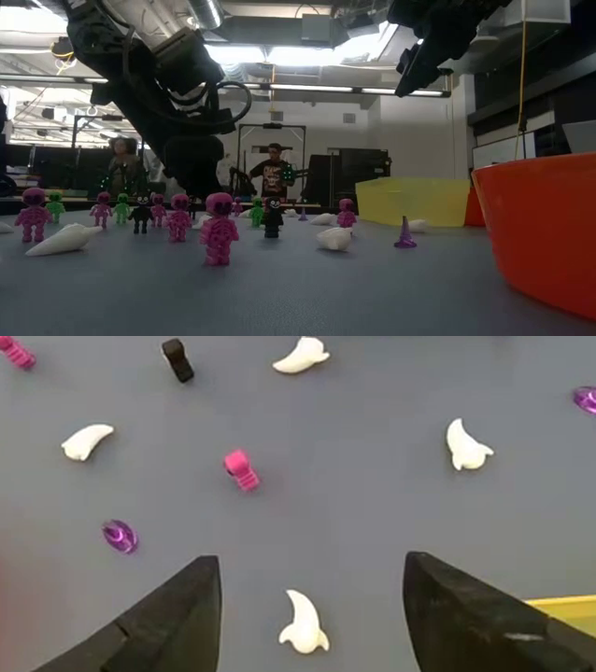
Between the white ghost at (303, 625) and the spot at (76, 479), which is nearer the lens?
the white ghost at (303, 625)
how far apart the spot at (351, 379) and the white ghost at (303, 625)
14.6 cm
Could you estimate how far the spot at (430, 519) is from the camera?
28.3 cm
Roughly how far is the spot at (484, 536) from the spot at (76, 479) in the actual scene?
23.8 cm
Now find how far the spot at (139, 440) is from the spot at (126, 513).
4.6 cm
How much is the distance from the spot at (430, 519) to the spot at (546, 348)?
12.2 cm
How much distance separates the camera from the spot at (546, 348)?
30.3 cm
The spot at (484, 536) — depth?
27.8 cm
